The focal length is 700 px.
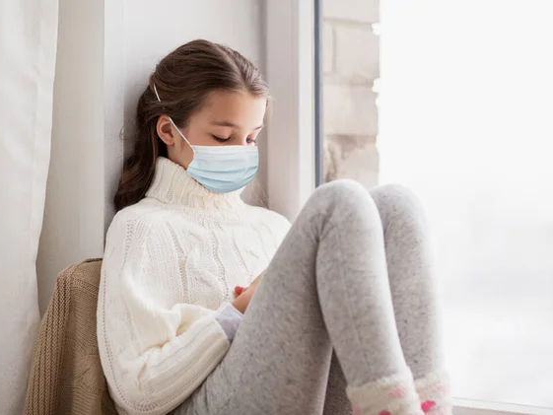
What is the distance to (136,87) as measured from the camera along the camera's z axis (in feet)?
4.98

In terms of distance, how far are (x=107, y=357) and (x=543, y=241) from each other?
2.93 ft

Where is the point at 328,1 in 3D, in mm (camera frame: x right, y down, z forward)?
(129, -508, 1733)

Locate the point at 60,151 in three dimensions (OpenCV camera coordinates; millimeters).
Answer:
(-447, -116, 1461)

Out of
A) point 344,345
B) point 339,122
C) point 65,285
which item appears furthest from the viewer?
point 339,122

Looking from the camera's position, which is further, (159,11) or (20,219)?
(159,11)

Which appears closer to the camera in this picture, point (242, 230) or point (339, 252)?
point (339, 252)

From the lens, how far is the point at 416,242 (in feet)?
3.63

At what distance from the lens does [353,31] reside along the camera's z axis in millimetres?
1699

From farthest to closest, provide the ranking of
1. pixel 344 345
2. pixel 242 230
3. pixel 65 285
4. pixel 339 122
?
pixel 339 122 > pixel 242 230 > pixel 65 285 > pixel 344 345

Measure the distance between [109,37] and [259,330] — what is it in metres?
0.69

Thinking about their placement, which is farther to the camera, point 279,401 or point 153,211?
point 153,211

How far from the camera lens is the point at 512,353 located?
1485 mm

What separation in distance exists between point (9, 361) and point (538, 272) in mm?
1047

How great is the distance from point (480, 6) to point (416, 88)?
22cm

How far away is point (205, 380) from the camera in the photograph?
1.16 metres

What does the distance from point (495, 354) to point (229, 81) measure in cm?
81

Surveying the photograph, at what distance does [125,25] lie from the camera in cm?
146

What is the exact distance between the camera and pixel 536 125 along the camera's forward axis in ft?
4.78

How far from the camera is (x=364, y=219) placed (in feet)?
3.36

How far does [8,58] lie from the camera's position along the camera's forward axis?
4.11 feet

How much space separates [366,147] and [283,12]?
0.40 metres

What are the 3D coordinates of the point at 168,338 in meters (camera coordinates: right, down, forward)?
(-0.18, 0.22, 1.18)
